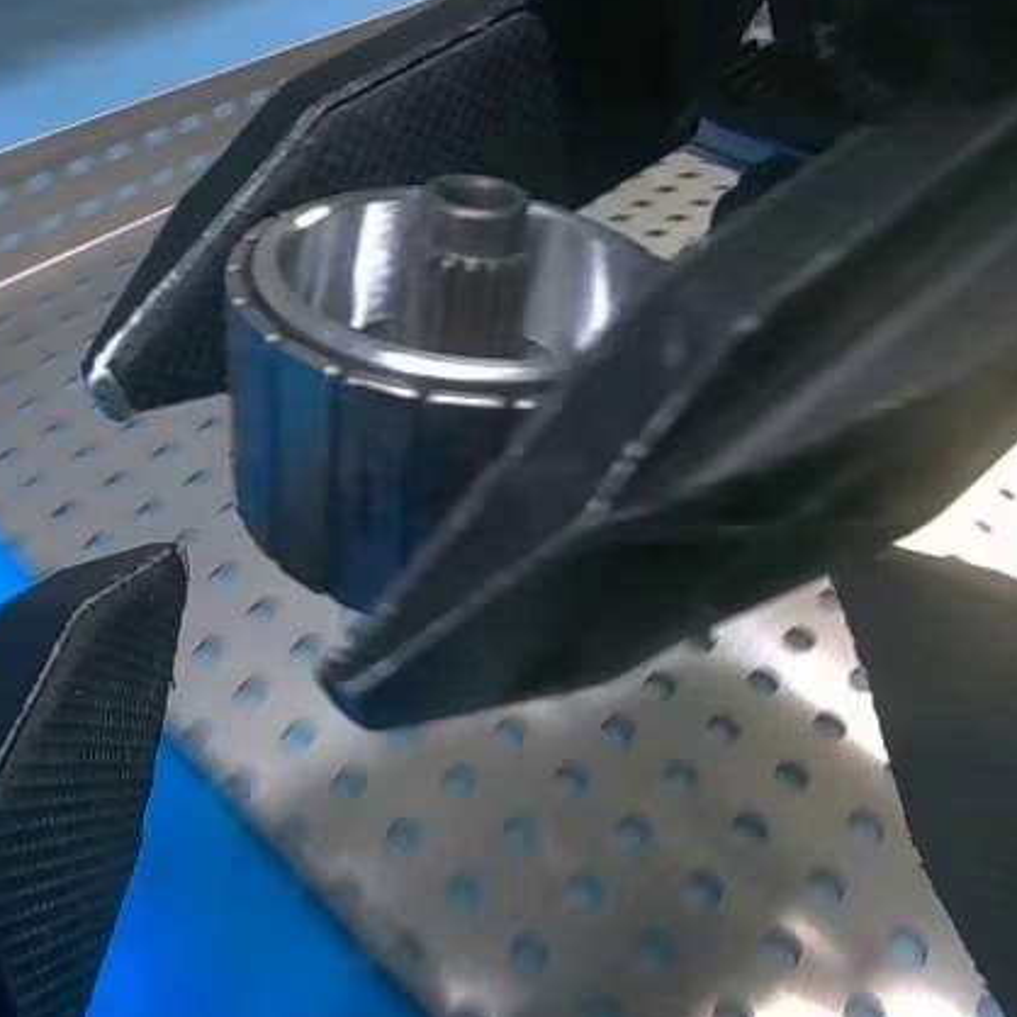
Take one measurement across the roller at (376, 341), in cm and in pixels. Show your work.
Real span ≈ 3.8 cm
Edge pixels: (237, 502), (511, 186)
Apparent span = sqrt((511 - 237)^2 + (502 - 186)^2) = 418 px
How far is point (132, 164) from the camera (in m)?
0.335
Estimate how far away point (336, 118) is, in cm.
9.6
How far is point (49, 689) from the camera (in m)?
0.071
